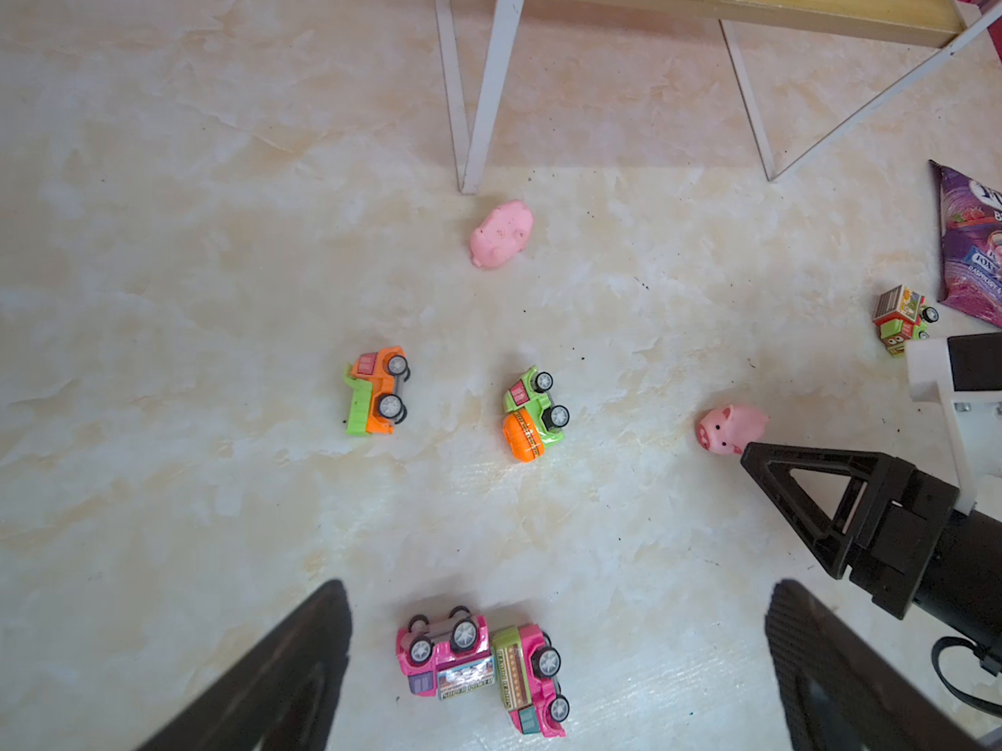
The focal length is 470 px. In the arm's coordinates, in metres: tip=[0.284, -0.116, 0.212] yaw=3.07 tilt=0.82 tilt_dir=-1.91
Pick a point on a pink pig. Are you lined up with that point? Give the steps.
Pink pig: pixel (731, 427)
Where the gripper would land, going straight down: (468, 533)
Gap right in the picture ≈ 0.175 m
Gap up in the picture ≈ 0.061 m
Picture right, in the arm's axes = (cos(yaw), sin(yaw)) = (cos(3.07), sin(3.07)) = (-0.997, 0.072)
Picture up, in the arm's axes = (-sin(yaw), cos(yaw)) = (-0.072, -0.997)
Move = gap right · picture right + gap up · picture up = 0.175 · (-0.997, 0.072) + 0.061 · (-0.072, -0.997) = (-0.179, -0.048) m
New position = tip + move = (0.284, -0.116) + (-0.179, -0.048) = (0.105, -0.164) m
Length of the move = √((-0.179)² + (-0.048)²) = 0.185 m
Lined up (within 0.02 m)? 0.185 ≥ 0.02, so no
